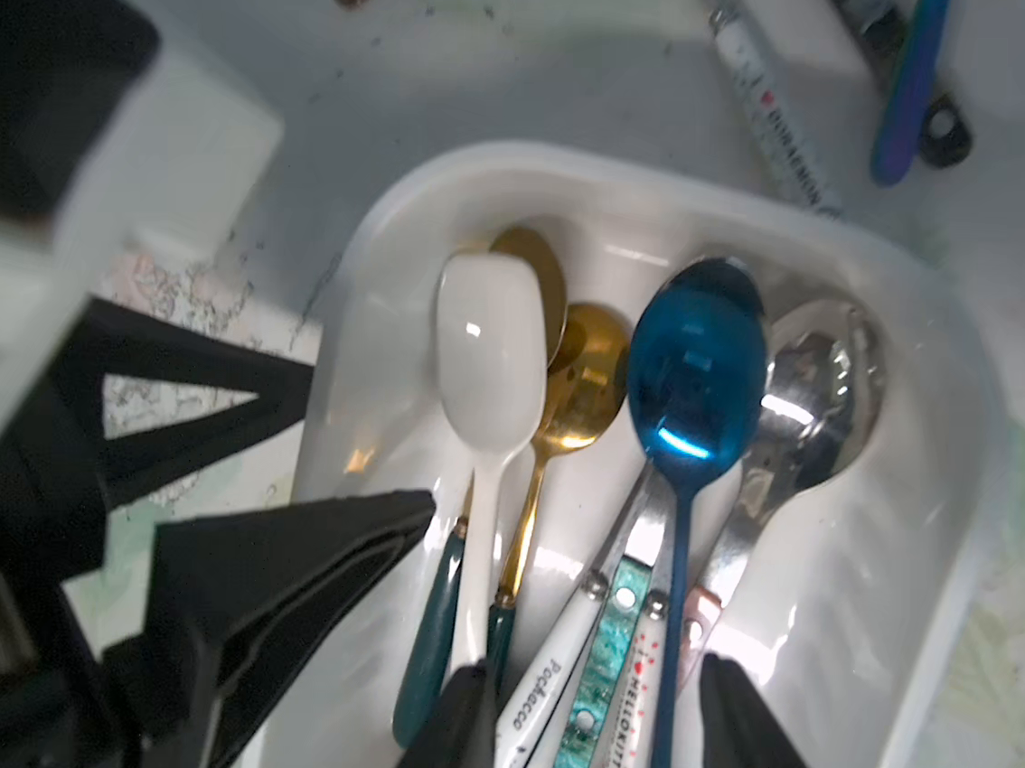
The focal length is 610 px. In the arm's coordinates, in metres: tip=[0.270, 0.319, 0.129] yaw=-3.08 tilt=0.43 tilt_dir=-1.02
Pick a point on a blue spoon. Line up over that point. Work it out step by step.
Blue spoon: at (696, 352)
Going straight down, the gripper lands at: (648, 460)
Offset right in the picture ≈ 0.016 m
Offset up in the picture ≈ 0.038 m
Picture right, in the arm's axes = (cos(yaw), sin(yaw)) = (cos(-3.08), sin(-3.08)) = (-0.998, -0.062)
Picture up, in the arm's axes = (-sin(yaw), cos(yaw)) = (0.062, -0.998)
Move = offset right · picture right + offset up · picture up = 0.016 · (-0.998, -0.062) + 0.038 · (0.062, -0.998) = (-0.014, -0.039) m
Target = tip + move = (0.270, 0.319) + (-0.014, -0.039) = (0.256, 0.280) m
Length of the move = √((-0.014)² + (-0.039)²) = 0.041 m
Lined up already (within 0.02 m)? 0.041 ≥ 0.02, so no
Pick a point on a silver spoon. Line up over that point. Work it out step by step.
Silver spoon: at (824, 369)
Going straight down, the gripper lands at: (648, 460)
Offset right in the picture ≈ 0.053 m
Offset up in the picture ≈ 0.032 m
Picture right, in the arm's axes = (cos(yaw), sin(yaw)) = (cos(-3.08), sin(-3.08)) = (-0.998, -0.062)
Picture up, in the arm's axes = (-sin(yaw), cos(yaw)) = (0.062, -0.998)
Move = offset right · picture right + offset up · picture up = 0.053 · (-0.998, -0.062) + 0.032 · (0.062, -0.998) = (-0.051, -0.035) m
Target = tip + move = (0.270, 0.319) + (-0.051, -0.035) = (0.219, 0.284) m
Length of the move = √((-0.051)² + (-0.035)²) = 0.062 m
Lined up already (within 0.02 m)? 0.062 ≥ 0.02, so no
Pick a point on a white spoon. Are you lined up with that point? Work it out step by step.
White spoon: at (489, 341)
Going straight down, the gripper lands at: (648, 460)
Offset right in the picture ≈ -0.044 m
Offset up in the picture ≈ 0.040 m
Picture right, in the arm's axes = (cos(yaw), sin(yaw)) = (cos(-3.08), sin(-3.08)) = (-0.998, -0.062)
Picture up, in the arm's axes = (-sin(yaw), cos(yaw)) = (0.062, -0.998)
Move = offset right · picture right + offset up · picture up = -0.044 · (-0.998, -0.062) + 0.040 · (0.062, -0.998) = (0.046, -0.037) m
Target = tip + move = (0.270, 0.319) + (0.046, -0.037) = (0.316, 0.282) m
Length of the move = √(0.046² + (-0.037)²) = 0.059 m
Lined up (within 0.02 m)? 0.059 ≥ 0.02, so no
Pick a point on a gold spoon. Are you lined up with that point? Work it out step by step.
Gold spoon: at (589, 380)
Going straight down, the gripper lands at: (648, 460)
Offset right in the picture ≈ -0.017 m
Offset up in the picture ≈ 0.026 m
Picture right, in the arm's axes = (cos(yaw), sin(yaw)) = (cos(-3.08), sin(-3.08)) = (-0.998, -0.062)
Picture up, in the arm's axes = (-sin(yaw), cos(yaw)) = (0.062, -0.998)
Move = offset right · picture right + offset up · picture up = -0.017 · (-0.998, -0.062) + 0.026 · (0.062, -0.998) = (0.019, -0.025) m
Target = tip + move = (0.270, 0.319) + (0.019, -0.025) = (0.289, 0.294) m
Length of the move = √(0.019² + (-0.025)²) = 0.031 m
Lined up (within 0.02 m)? 0.031 ≥ 0.02, so no
